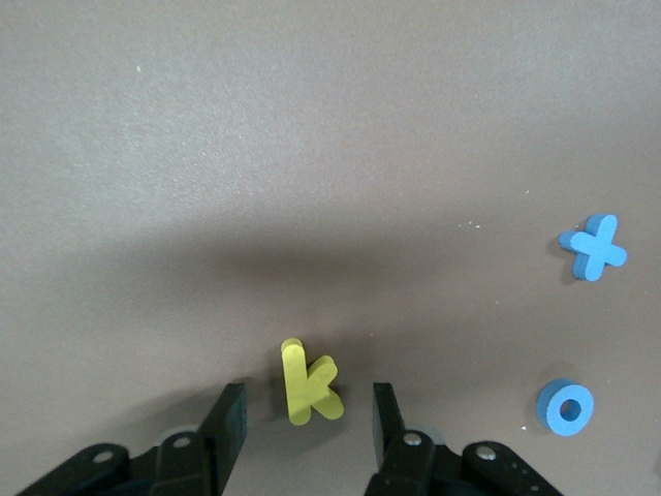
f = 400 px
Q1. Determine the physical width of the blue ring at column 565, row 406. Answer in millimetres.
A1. 26 millimeters

